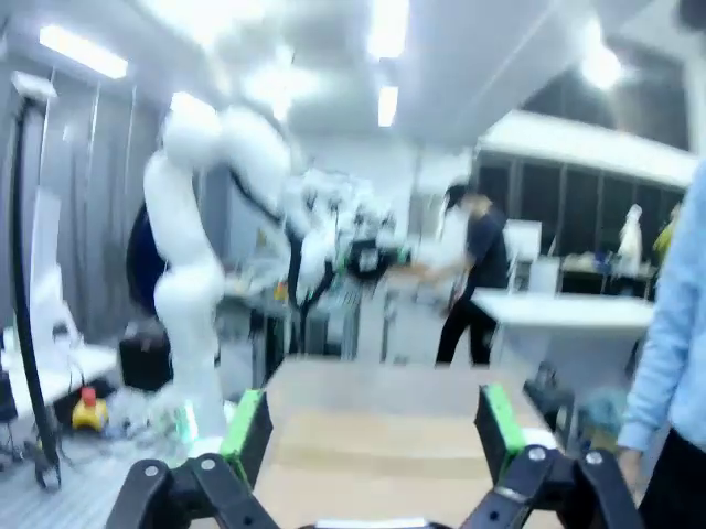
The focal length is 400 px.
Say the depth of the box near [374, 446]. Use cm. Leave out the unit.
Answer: 61.8
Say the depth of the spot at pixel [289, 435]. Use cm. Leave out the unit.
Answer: 65.1
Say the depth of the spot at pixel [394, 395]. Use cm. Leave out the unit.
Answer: 81.4
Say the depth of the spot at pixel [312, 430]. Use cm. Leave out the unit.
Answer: 67.1
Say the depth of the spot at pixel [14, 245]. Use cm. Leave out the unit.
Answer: 48.2
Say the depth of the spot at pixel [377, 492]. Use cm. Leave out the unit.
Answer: 49.8
